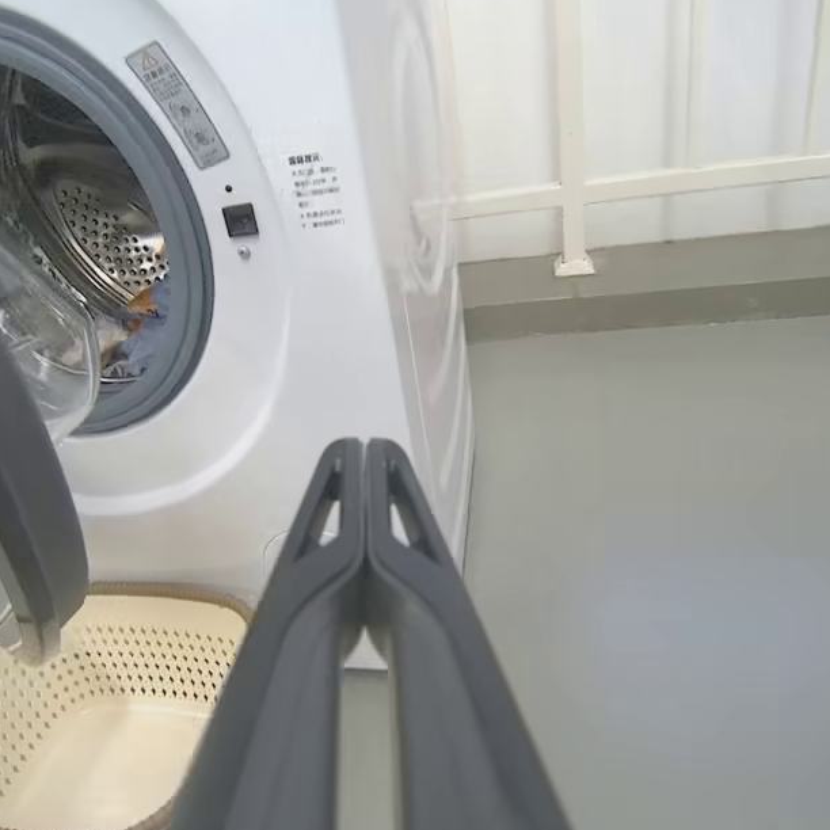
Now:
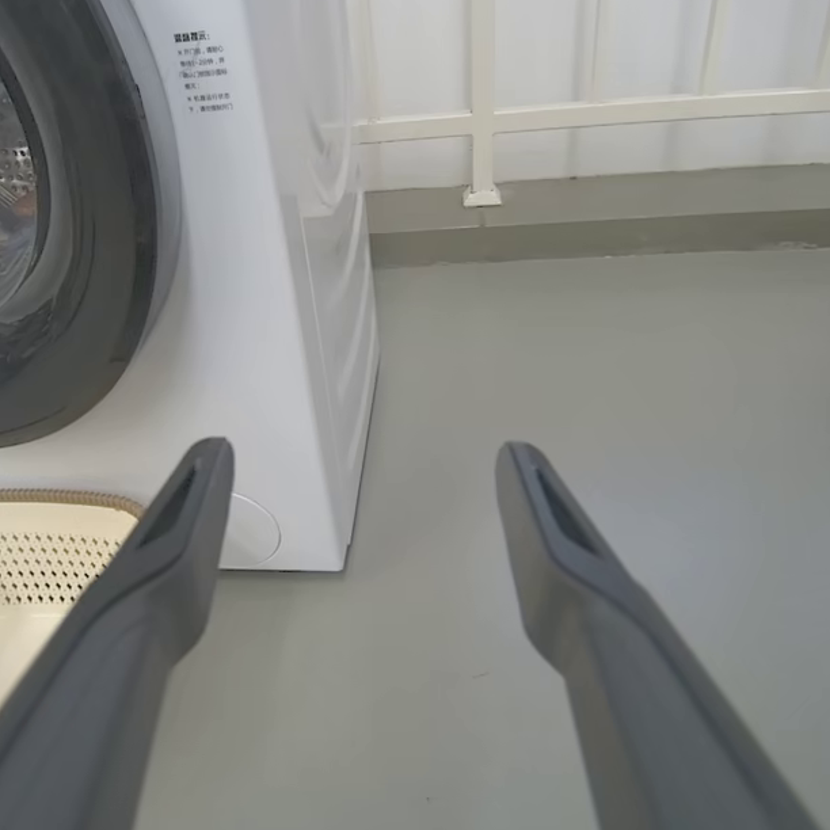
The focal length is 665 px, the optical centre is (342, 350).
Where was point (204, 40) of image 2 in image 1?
[317, 161]
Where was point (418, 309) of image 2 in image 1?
[512, 384]
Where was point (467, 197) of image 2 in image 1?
[558, 267]
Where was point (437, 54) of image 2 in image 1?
[522, 129]
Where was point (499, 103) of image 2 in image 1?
[588, 173]
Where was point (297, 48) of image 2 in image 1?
[399, 151]
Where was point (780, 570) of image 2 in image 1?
out of view
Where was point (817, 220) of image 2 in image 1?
out of view
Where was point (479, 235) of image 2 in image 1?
[573, 305]
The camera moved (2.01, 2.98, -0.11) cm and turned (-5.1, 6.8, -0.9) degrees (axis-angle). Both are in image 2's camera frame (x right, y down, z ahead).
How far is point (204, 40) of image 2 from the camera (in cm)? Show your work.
Same point in image 1: (317, 161)
Lens distortion: small
With the camera's turn undone = (317, 161) rotated by (5.1, -6.8, 0.9) degrees = (239, 91)
Disparity in y = 91 − 40 = 51 px
Pixels from centre = 91 − 350 = -259 px
Depth = (focal length × move down − pixels from centre × move ahead) ÷ disparity = (665 × 2.98 − (-259) × (-0.11)) ÷ 51 = (1981.7 − 28.49) ÷ 51 = 1953.21 ÷ 51 = 38.3 cm
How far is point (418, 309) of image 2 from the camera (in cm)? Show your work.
Same point in image 1: (512, 384)
Lens distortion: small
With the camera's turn undone = (512, 384) rotated by (5.1, -6.8, 0.9) degrees = (430, 327)
Disparity in y = 327 − 309 = 18 px
Pixels from centre = 327 − 350 = -23 px
Depth = (focal length × move down − pixels from centre × move ahead) ÷ disparity = (665 × 2.98 − (-23) × (-0.11)) ÷ 18 = (1981.7 − 2.53) ÷ 18 = 1979.17 ÷ 18 = 110.0 cm
